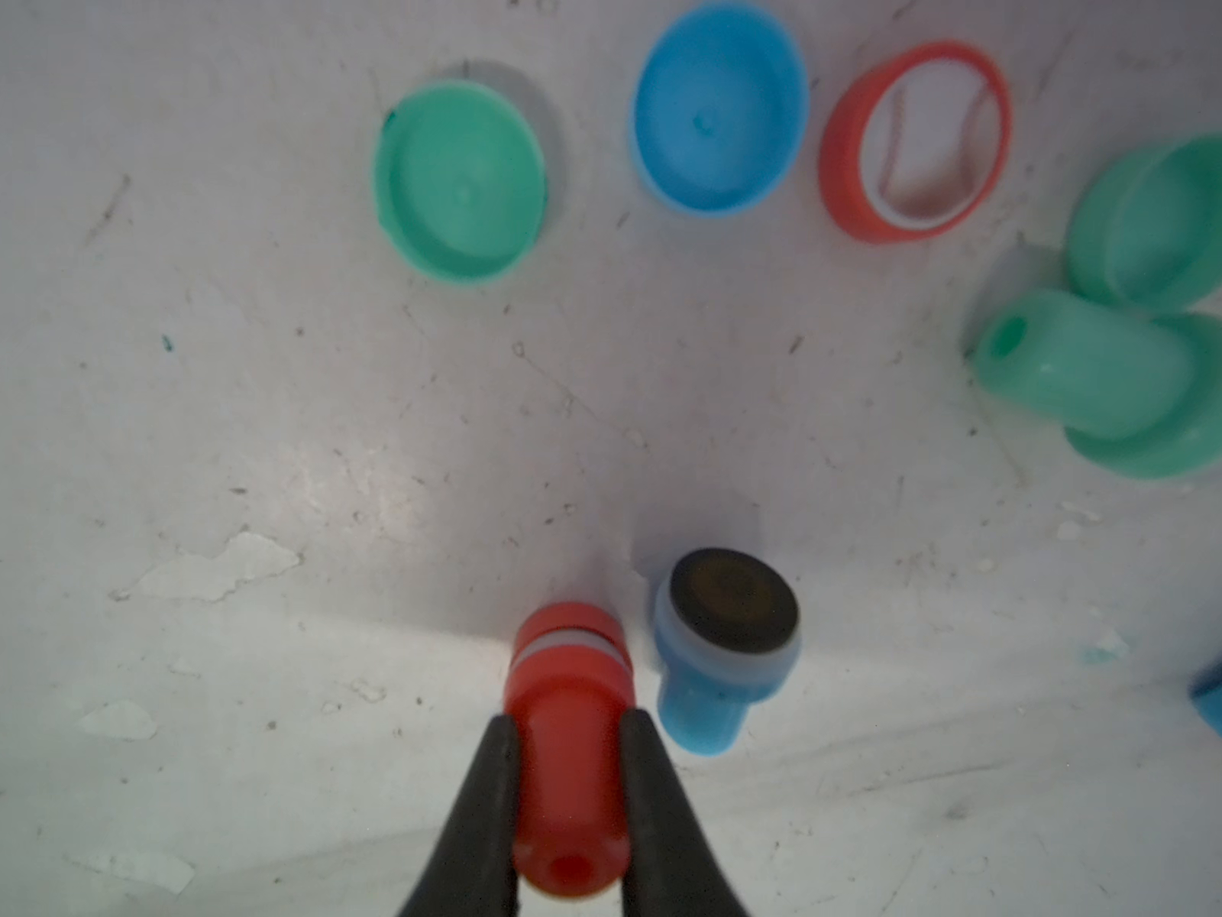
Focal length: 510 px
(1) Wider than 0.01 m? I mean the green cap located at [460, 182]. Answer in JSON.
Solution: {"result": true}
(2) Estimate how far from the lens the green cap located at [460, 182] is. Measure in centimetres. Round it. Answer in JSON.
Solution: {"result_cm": 8}
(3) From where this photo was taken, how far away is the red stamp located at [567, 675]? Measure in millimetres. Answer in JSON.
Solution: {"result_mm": 90}
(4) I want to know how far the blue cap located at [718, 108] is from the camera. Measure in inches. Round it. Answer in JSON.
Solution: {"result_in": 3}
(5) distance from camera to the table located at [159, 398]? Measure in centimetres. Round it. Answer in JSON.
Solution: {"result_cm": 9}
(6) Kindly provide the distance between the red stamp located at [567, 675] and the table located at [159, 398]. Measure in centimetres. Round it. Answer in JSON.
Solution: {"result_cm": 9}
